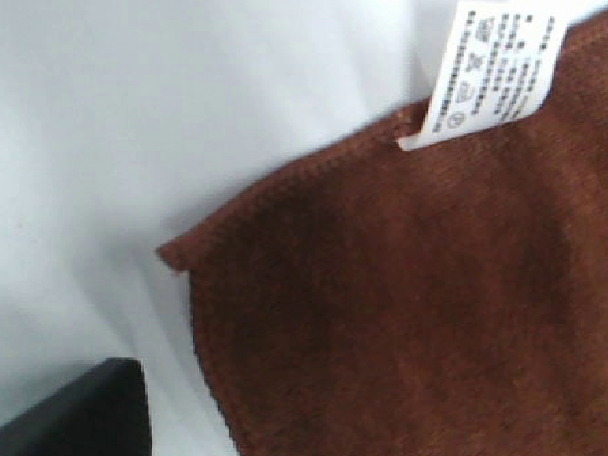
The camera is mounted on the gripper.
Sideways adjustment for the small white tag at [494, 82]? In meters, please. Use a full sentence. The left/right gap between the gripper fingers and the small white tag at [494, 82] measures 0.02 m to the right.
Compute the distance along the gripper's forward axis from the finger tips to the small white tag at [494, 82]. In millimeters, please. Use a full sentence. The fingertips would come level with the small white tag at [494, 82] after a forward move of 28 mm.
